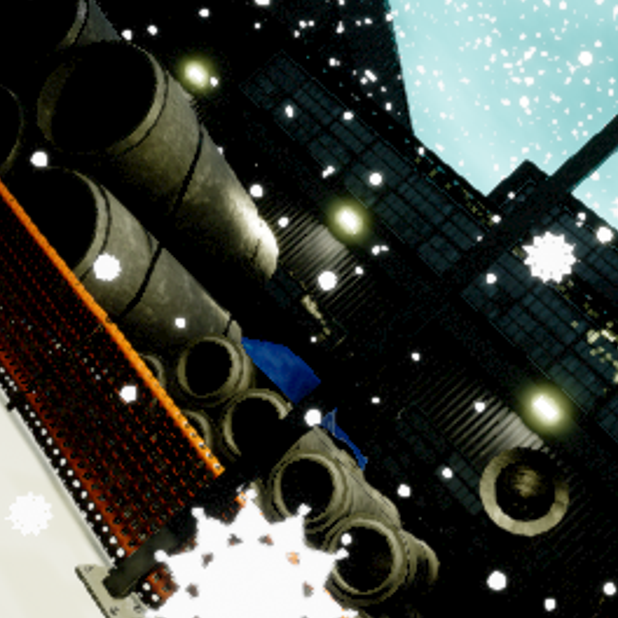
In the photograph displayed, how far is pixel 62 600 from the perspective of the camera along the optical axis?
5.23 metres

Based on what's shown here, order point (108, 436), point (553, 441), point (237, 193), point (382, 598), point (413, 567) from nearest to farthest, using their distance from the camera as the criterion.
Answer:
point (108, 436)
point (382, 598)
point (413, 567)
point (237, 193)
point (553, 441)

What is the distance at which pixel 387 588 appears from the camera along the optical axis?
8780 mm

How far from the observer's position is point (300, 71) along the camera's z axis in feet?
62.3

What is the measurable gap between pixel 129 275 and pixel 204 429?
7.75 ft

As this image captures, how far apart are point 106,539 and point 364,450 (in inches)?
371

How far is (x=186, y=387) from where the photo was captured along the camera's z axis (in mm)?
10347

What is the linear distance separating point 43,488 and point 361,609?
428 cm

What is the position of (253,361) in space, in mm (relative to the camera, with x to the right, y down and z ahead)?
(-746, 727, 10367)

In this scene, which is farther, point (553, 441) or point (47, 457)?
point (553, 441)

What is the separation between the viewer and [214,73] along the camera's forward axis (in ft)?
63.7

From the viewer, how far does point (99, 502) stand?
6519 millimetres

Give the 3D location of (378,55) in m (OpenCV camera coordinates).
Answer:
(3.15, -11.42, 33.71)

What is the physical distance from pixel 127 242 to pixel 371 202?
26.8 ft

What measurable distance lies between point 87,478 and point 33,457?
67 centimetres

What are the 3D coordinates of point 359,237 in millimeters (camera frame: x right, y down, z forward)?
(1154, -1606, 16831)

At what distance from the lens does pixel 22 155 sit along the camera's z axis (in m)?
10.5

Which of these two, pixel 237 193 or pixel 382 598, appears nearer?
pixel 382 598

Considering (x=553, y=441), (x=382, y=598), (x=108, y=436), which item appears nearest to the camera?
(x=108, y=436)

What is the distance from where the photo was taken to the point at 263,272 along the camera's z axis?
48.4 feet

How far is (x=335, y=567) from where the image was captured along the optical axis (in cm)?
918

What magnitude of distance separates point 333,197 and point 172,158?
23.1 ft
